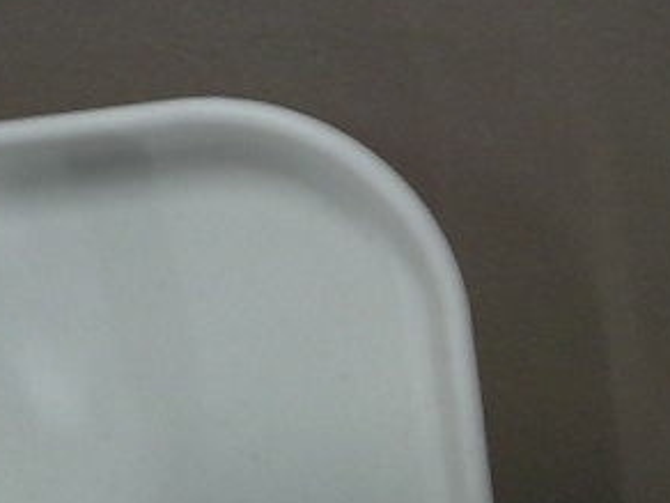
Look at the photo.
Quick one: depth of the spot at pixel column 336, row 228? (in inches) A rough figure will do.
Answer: 6 in
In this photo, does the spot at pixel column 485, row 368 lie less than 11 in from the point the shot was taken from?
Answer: Yes
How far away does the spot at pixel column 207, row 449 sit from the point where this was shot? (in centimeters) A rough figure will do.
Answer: 16 cm
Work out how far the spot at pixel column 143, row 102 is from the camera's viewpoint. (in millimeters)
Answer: 151 mm
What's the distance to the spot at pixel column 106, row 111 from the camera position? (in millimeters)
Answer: 149 mm
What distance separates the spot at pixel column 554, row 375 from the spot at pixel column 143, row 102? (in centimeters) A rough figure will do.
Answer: 7 cm
